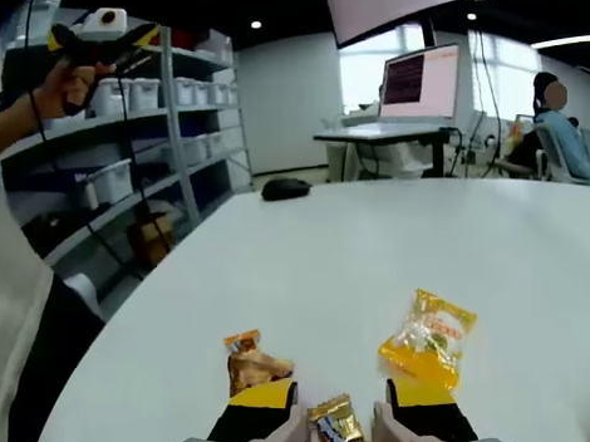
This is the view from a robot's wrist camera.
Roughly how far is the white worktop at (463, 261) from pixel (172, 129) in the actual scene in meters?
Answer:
2.120 metres
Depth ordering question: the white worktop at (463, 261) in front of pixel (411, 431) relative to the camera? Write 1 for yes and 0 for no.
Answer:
0
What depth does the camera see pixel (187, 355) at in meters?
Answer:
0.176 metres
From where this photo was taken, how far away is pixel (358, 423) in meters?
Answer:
0.102 metres
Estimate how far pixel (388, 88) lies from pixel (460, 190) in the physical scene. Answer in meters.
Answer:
0.517 metres
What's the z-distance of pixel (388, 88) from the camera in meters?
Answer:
0.765 metres
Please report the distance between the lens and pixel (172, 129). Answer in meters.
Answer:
1.841 metres
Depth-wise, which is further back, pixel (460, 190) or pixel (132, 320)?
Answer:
pixel (460, 190)
